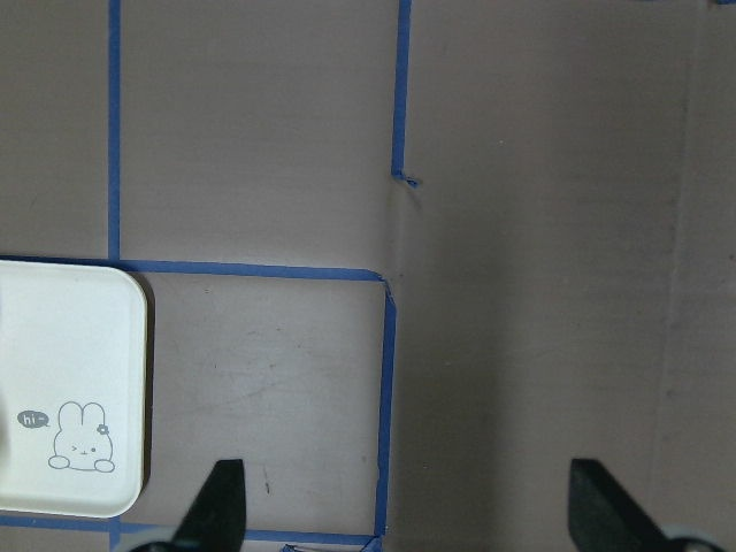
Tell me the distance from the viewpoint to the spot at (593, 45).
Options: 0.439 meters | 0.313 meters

0.439 meters

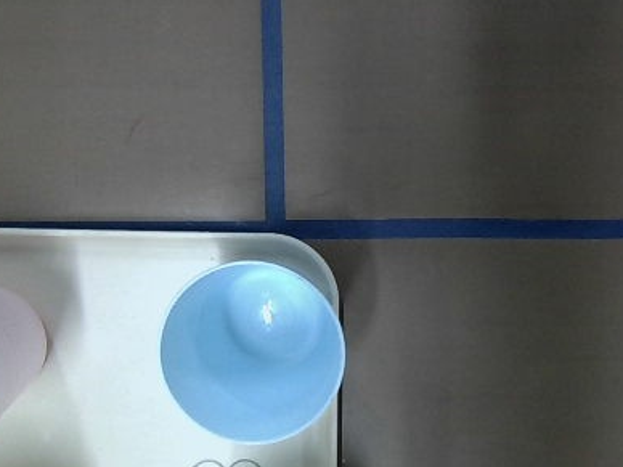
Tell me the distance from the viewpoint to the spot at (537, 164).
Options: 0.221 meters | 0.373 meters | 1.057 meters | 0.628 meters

0.373 meters

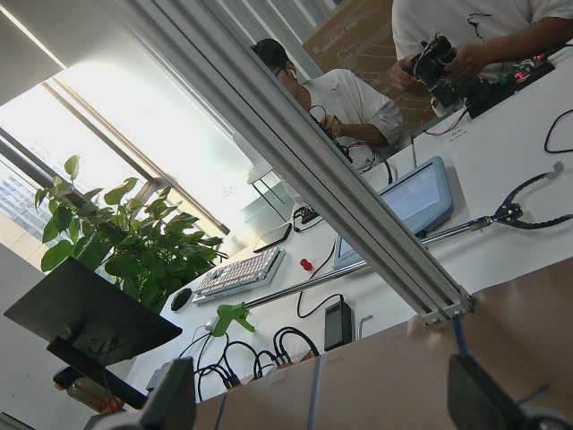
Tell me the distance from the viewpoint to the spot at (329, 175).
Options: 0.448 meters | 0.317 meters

0.448 meters

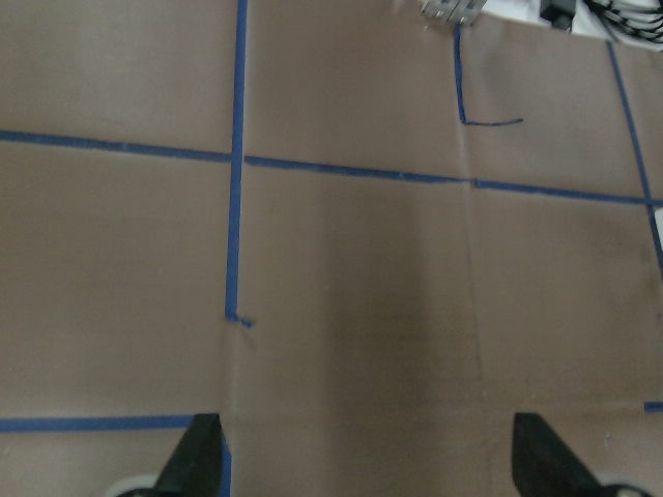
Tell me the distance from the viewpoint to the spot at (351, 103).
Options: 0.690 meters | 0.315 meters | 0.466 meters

0.466 meters

